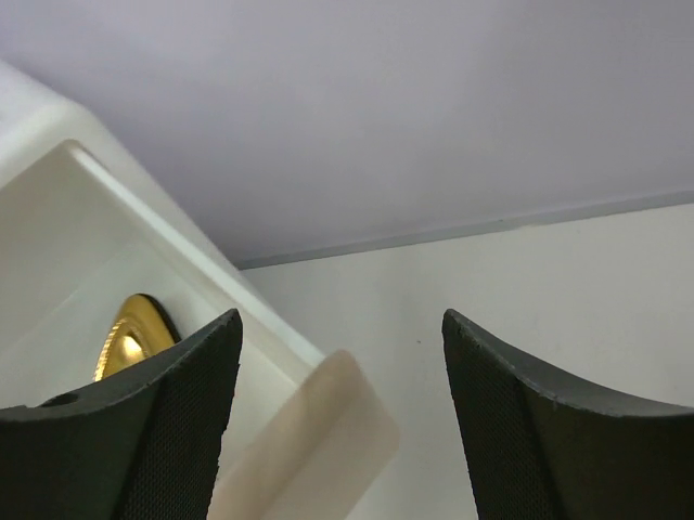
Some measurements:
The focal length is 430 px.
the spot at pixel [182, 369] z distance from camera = 96 millimeters
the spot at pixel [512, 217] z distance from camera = 712 millimeters
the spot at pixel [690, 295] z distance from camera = 540 millimeters
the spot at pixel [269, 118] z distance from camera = 603 millimeters
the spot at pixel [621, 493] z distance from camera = 58 millimeters
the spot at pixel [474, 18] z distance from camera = 476 millimeters
